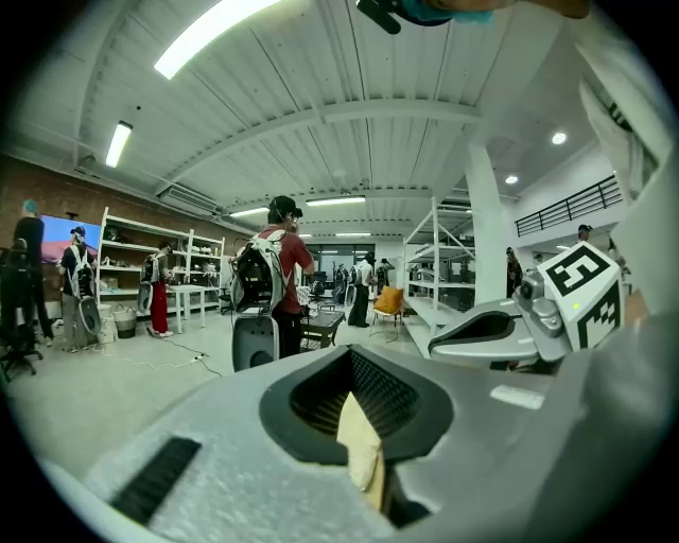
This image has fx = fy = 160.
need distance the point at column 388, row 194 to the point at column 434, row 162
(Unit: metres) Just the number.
1.103

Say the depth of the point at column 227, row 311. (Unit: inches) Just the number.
141.2

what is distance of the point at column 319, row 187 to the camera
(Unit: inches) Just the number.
123.5

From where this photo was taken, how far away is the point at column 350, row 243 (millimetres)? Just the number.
5348

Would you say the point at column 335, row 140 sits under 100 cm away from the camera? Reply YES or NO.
NO.

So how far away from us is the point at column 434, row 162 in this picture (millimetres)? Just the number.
2108

